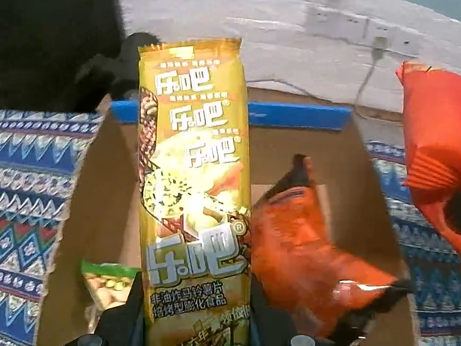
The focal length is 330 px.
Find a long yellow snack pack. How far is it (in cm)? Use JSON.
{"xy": [193, 103], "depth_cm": 11.0}
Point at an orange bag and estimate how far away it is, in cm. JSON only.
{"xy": [308, 278], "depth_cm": 18.4}
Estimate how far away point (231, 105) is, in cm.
11.0
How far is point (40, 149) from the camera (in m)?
0.383
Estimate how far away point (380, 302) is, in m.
0.171
